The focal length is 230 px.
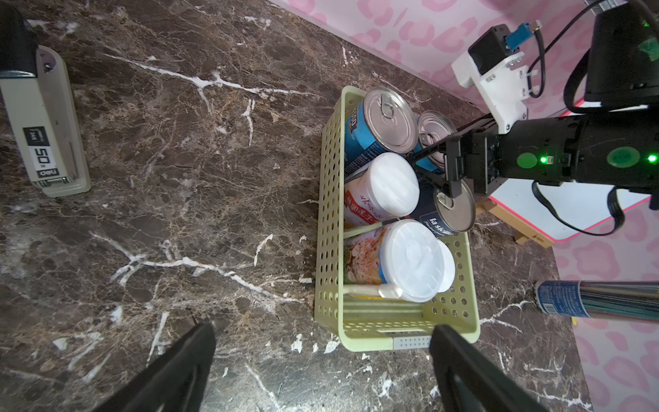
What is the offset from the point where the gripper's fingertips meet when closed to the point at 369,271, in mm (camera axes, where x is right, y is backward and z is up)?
(43, -113, -5)

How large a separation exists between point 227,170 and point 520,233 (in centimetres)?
62.9

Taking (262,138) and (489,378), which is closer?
(489,378)

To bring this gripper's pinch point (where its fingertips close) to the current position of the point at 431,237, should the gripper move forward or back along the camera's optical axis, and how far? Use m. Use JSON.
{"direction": "forward", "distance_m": 0.117}

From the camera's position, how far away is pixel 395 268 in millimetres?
186

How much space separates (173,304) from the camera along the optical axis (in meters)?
0.24

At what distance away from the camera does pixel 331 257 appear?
26.6cm

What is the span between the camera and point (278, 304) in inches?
11.02

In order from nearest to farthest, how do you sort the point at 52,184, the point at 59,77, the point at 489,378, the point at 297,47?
the point at 489,378 → the point at 52,184 → the point at 59,77 → the point at 297,47

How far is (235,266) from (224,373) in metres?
0.10

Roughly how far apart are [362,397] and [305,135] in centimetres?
34.7

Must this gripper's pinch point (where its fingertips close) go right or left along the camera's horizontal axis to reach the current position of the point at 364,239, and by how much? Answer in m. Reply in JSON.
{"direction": "right", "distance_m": 0.044}

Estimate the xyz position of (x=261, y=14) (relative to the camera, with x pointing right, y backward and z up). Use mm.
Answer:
(-99, -382, 296)

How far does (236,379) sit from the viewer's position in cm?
24.4

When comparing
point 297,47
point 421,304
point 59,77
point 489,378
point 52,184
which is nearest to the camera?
point 489,378

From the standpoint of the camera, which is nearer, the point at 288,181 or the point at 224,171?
the point at 224,171

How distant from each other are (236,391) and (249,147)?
0.27 meters

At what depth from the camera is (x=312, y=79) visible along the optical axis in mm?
394

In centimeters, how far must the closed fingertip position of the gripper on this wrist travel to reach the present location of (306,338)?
21.5

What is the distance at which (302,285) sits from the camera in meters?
0.30

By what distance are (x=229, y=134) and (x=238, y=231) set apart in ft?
0.40

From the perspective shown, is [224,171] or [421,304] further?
[421,304]

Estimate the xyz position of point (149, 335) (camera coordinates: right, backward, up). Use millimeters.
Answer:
(-167, -223, -118)

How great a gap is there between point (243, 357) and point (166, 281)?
0.11 metres

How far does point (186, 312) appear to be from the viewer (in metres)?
0.24

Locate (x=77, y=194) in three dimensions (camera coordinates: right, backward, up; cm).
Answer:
(-24.1, -22.6, 1.1)

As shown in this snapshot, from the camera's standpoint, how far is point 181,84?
11.69 inches
